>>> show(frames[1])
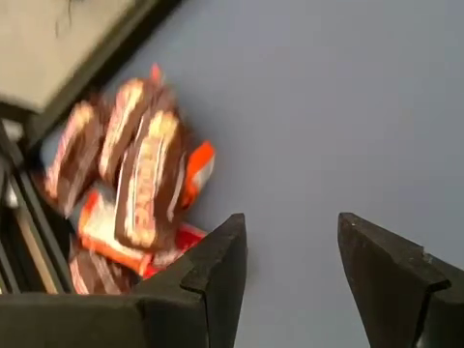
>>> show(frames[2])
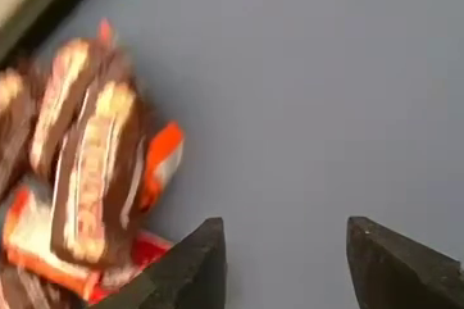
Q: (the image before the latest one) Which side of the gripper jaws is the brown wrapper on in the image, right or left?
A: Left.
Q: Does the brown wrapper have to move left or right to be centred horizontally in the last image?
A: Right.
